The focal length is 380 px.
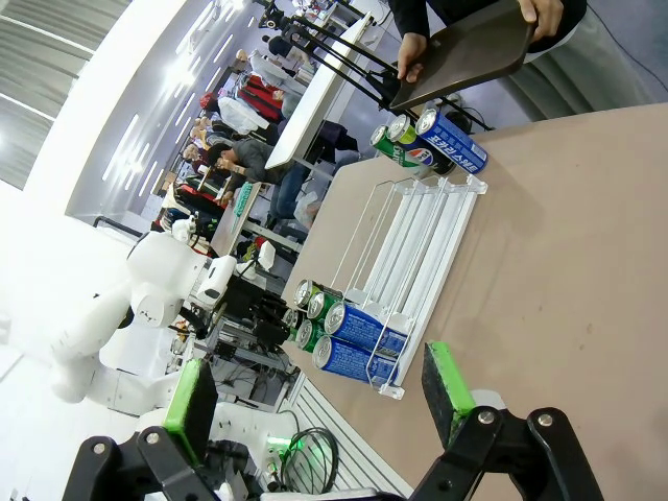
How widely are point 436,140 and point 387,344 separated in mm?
338

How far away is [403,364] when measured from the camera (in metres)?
0.586

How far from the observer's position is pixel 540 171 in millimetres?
499

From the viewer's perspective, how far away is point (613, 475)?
9.83 inches

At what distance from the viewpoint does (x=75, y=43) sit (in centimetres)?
273.5

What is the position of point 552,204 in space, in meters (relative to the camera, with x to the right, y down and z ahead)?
(0.298, -0.076, 0.459)

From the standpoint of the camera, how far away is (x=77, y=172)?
3.099 meters

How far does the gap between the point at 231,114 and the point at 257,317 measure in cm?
367.2

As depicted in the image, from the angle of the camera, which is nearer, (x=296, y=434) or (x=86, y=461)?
(x=86, y=461)

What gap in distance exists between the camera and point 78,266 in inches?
128.00

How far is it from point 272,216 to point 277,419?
2.603 meters

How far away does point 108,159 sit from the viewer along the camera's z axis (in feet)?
11.546

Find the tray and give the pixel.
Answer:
[460, 63]

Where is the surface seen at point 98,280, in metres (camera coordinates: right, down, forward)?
(-2.392, 0.210, 3.353)

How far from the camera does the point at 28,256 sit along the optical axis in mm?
2990

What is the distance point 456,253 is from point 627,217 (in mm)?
291

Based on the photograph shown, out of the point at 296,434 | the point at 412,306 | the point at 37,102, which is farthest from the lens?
the point at 37,102

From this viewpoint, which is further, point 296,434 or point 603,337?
point 296,434

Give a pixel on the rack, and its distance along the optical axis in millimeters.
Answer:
(418, 236), 695 millimeters
